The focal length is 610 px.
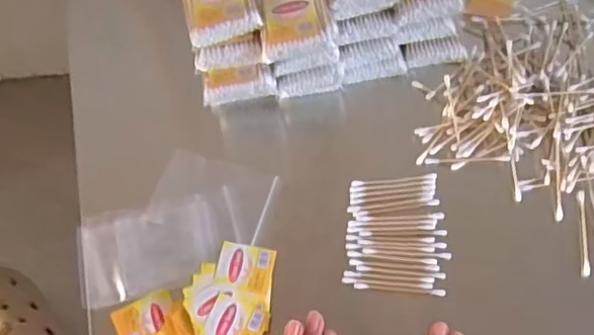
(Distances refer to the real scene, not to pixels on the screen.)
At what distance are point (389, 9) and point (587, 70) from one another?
0.19 m

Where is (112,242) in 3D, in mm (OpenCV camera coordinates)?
(-145, 61, 500)

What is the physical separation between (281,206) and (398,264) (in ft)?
0.35

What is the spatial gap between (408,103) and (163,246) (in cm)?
23.9

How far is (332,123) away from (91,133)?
211 millimetres

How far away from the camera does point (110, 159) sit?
1.829 feet

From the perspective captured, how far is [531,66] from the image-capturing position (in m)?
0.54

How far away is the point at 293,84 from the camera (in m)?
0.52

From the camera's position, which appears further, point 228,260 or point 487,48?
point 487,48

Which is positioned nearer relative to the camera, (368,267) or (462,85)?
(368,267)

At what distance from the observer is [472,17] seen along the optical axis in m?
0.56

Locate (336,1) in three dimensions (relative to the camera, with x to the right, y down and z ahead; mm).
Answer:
(33, -130, 486)

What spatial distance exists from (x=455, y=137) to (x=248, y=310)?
8.81 inches

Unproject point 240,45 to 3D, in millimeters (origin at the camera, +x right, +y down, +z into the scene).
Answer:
(-42, -95, 489)

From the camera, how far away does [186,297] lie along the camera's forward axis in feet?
1.54

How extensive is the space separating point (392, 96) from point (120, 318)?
29.0cm

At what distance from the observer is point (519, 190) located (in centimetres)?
49.1

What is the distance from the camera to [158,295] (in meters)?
0.48

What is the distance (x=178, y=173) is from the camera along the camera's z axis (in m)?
0.51

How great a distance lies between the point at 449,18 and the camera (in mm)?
527
